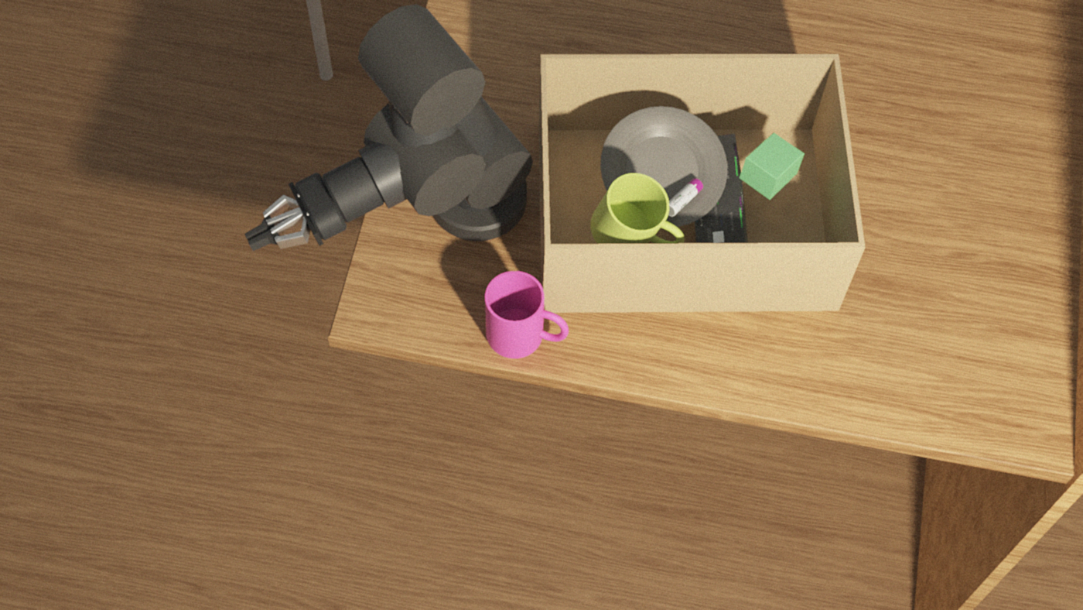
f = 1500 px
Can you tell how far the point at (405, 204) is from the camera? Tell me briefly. Looking through the camera, the point at (405, 204) is about 209 cm away.
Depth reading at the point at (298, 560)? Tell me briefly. The distance from the camera to the point at (298, 560) is 275 cm.
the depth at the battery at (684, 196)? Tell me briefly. The z-distance from the camera to the battery at (684, 196) is 196 cm.
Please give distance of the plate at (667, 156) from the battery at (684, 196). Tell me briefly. The battery at (684, 196) lies at a distance from the plate at (667, 156) of about 7 cm.
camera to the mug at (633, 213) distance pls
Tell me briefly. The camera sees the mug at (633, 213) at a depth of 196 cm.
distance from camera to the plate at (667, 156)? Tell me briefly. Along the camera's viewing axis, the plate at (667, 156) is 200 cm out.
